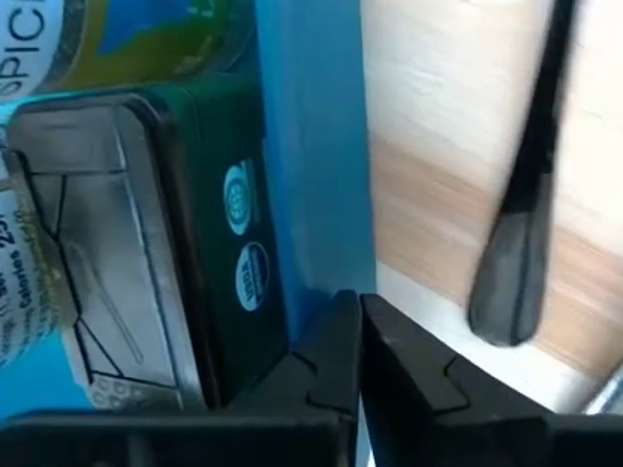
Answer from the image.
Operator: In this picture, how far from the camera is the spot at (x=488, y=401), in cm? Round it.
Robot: 6
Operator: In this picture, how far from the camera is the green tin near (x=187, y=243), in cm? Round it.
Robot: 9
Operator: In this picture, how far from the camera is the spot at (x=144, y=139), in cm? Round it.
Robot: 8
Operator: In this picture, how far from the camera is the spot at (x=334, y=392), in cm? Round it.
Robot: 6
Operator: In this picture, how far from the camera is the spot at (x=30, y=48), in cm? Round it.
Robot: 9
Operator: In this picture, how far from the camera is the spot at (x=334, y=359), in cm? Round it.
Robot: 7
